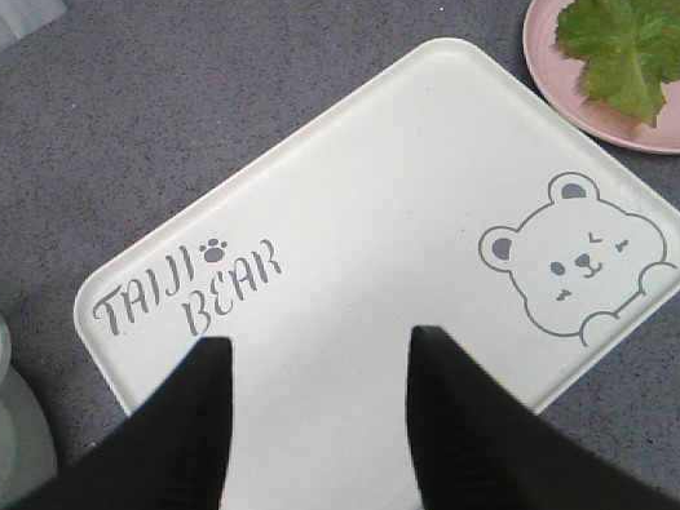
<question>Please tell me the depth of the round pink plate at pixel (551, 21) as seen from the camera. I need it in centimeters.</question>
<answer>50.3 centimeters.</answer>
<question>From this vantage point, how far off is the cream tray at pixel (409, 177), in centimeters?</question>
<answer>46.1 centimeters.</answer>
<question>Need depth of the surface at (394, 242) from the camera. I need it in centimeters.</question>
<answer>44.3 centimeters.</answer>
<question>The surface at (300, 36) — depth, in centimeters?</question>
<answer>52.2 centimeters.</answer>
<question>What's the range from the camera to the surface at (612, 236), in centimeters?</question>
<answer>43.4 centimeters.</answer>
